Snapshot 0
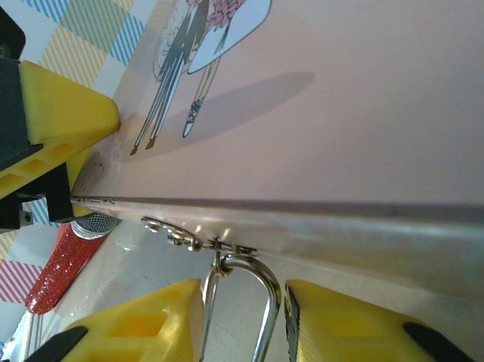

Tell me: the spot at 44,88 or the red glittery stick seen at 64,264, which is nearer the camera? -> the spot at 44,88
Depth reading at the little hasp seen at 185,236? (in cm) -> 8.4 centimeters
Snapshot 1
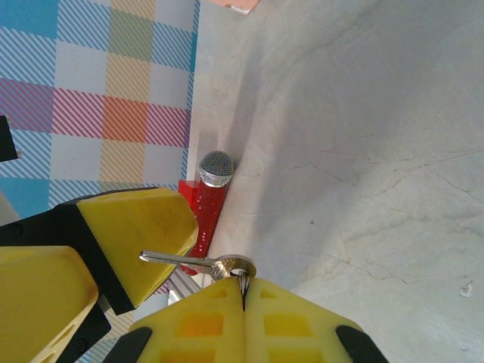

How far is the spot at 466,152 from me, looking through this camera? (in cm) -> 18.2 centimeters
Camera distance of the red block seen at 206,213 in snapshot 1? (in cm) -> 46.0 centimeters
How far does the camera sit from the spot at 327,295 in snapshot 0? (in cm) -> 7.7 centimeters
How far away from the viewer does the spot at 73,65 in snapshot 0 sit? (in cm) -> 53.0 centimeters
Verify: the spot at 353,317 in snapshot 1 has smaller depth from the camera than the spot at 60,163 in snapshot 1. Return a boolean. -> true
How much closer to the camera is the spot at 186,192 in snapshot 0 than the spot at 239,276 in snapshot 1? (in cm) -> 2.8 centimeters
